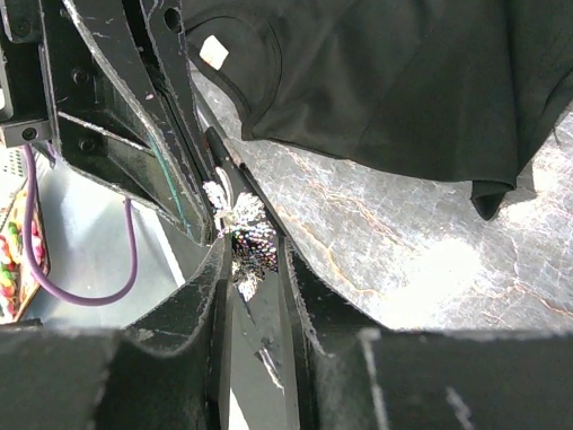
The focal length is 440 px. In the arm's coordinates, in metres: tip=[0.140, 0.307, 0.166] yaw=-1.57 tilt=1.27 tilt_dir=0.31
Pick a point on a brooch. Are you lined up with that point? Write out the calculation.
Brooch: at (237, 215)
Spot straight below the gripper: (258, 247)
Error right in the image: about 0.001 m
Error up in the image: about 0.009 m
Image right, in the arm's axes = (cos(yaw), sin(yaw)) = (cos(-1.57), sin(-1.57)) = (0.001, -1.000)
Image up, in the arm's axes = (-sin(yaw), cos(yaw)) = (1.000, 0.001)
Move = error right * image right + error up * image up = 0.001 * (0.001, -1.000) + 0.009 * (1.000, 0.001) = (0.009, -0.001) m
New position = tip + move = (0.140, 0.307) + (0.009, -0.001) = (0.149, 0.306) m
Distance to move = sqrt(0.009^2 + (-0.001)^2) = 0.009 m
Lined up (within 0.02 m)? 0.009 < 0.02, so yes
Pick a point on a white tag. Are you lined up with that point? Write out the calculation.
White tag: at (212, 51)
Spot straight below the gripper: (258, 247)
Error right in the image: about -0.209 m
Error up in the image: about 0.235 m
Image right, in the arm's axes = (cos(yaw), sin(yaw)) = (cos(-1.57), sin(-1.57)) = (0.001, -1.000)
Image up, in the arm's axes = (-sin(yaw), cos(yaw)) = (1.000, 0.001)
Move = error right * image right + error up * image up = -0.209 * (0.001, -1.000) + 0.235 * (1.000, 0.001) = (0.235, 0.209) m
New position = tip + move = (0.140, 0.307) + (0.235, 0.209) = (0.375, 0.516) m
Distance to move = sqrt(0.235^2 + 0.209^2) = 0.314 m
Lined up (within 0.02 m)? 0.314 >= 0.02, so no
